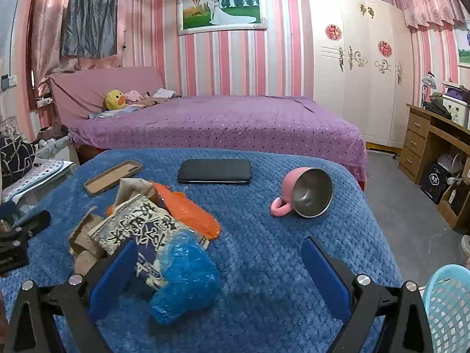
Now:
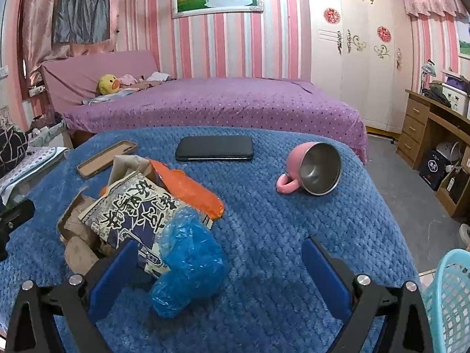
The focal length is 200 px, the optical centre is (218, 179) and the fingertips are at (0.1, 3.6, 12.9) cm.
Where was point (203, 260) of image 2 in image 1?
[197, 276]
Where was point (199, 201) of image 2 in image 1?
[197, 222]
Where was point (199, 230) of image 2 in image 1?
[195, 250]
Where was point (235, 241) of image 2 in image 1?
[228, 260]
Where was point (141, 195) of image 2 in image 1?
[145, 216]
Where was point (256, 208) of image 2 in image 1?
[250, 230]
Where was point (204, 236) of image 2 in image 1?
[199, 255]
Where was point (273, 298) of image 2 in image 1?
[260, 311]
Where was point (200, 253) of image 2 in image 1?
[194, 269]
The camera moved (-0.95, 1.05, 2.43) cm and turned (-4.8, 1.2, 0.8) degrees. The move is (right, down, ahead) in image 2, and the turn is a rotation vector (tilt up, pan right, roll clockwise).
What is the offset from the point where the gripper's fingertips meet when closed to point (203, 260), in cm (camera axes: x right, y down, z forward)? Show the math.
Same point in image 1: (197, 276)
Lens distortion: small
With the camera's turn undone = (197, 276) rotated by (4.8, -1.2, -0.8) degrees = (195, 257)
Parallax in x = 195 - 203 = -8 px, too small to triangulate
Depth by eye ≈ 14.6 cm
Right of the camera ≈ -1.2 cm
Down from the camera ≈ 6.3 cm
Offset = (right, down, depth) - fingertips = (-1.2, 6.3, 14.6) - (0.1, 3.6, 12.9) = (-1.3, 2.7, 1.7) cm
Between the fingers? no
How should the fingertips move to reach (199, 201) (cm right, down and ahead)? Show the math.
Same point in image 1: (197, 222)
Lens distortion: small
With the camera's turn undone = (197, 222) rotated by (4.8, -1.2, -0.8) degrees = (194, 205)
Parallax in x = 194 - 199 = -5 px, too small to triangulate
Depth by eye ≈ 25.4 cm
Right of the camera = (x - centre x) · depth / focal length = (199 - 218) · 25.4 / 200 = -2.4 cm
Down from the camera = (y - centre y) · depth / focal length = (201 - 179) · 25.4 / 200 = 2.8 cm
Offset = (right, down, depth) - fingertips = (-2.4, 2.8, 25.4) - (0.1, 3.6, 12.9) = (-2.5, -0.8, 12.5) cm
Between the fingers? no
